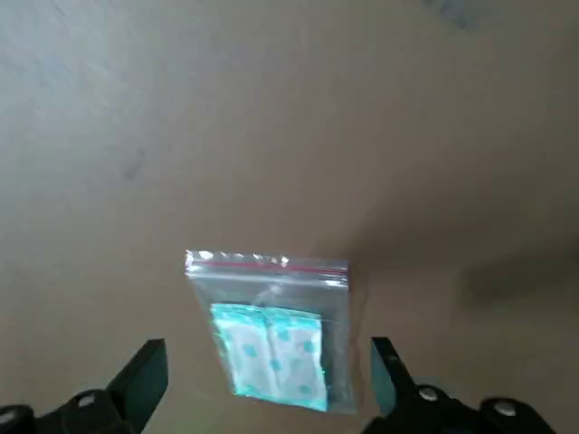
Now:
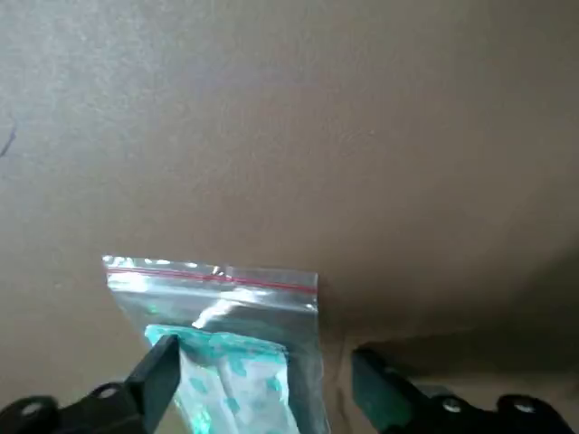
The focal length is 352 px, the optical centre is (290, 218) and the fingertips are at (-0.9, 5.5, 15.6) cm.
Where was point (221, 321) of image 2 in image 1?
[272, 299]
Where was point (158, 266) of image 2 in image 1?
[227, 258]
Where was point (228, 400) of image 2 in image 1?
[272, 361]
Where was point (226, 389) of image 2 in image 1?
[272, 352]
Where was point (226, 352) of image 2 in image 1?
[275, 322]
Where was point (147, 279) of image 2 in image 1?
[217, 269]
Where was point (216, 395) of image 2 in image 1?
[263, 357]
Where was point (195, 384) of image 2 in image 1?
[247, 349]
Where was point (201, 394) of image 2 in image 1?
[251, 357]
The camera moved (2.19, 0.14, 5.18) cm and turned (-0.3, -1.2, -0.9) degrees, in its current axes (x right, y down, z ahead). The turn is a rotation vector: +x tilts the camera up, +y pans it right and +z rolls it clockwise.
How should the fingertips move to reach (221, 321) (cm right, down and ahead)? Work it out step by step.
Same point in image 1: (272, 299)
Lens distortion: small
With the camera's turn undone = (272, 299) rotated by (0.3, 1.2, 0.9) degrees = (278, 297)
Parallax in x = 278 - 221 = 57 px
Pixels from centre = 278 - 290 = -12 px
Depth = (focal length * move right - pixels from centre * move ahead) / parallax = (352 * 2.19 - (-12) * 5.18) / 57 = (770.88 - (-62.16)) / 57 = 833.04 / 57 = 14.6 cm
Right of the camera = (x - centre x) * depth / focal length = (221 - 290) * 14.6 / 352 = -2.9 cm
Down from the camera = (y - centre y) * depth / focal length = (321 - 218) * 14.6 / 352 = 4.3 cm
From the fingertips = (right, down, depth) - fingertips = (-2.9, 4.3, 14.6) - (-0.9, 5.5, 15.6) = (-2.0, -1.2, -1.0) cm
Between the fingers? maybe
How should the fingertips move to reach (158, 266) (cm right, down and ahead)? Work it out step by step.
Same point in image 1: (227, 258)
Lens distortion: small
With the camera's turn undone = (227, 258) rotated by (0.3, 1.2, 0.9) degrees = (234, 255)
Parallax in x = 234 - 158 = 76 px
Pixels from centre = 234 - 290 = -56 px
Depth = (focal length * move right - pixels from centre * move ahead) / parallax = (352 * 2.19 - (-56) * 5.18) / 76 = (770.88 - (-290.08)) / 76 = 1060.96 / 76 = 14.0 cm
Right of the camera = (x - centre x) * depth / focal length = (158 - 290) * 14.0 / 352 = -5.2 cm
Down from the camera = (y - centre y) * depth / focal length = (266 - 218) * 14.0 / 352 = 1.9 cm
From the fingertips = (right, down, depth) - fingertips = (-5.2, 1.9, 14.0) - (-0.9, 5.5, 15.6) = (-4.3, -3.6, -1.6) cm
Between the fingers? no
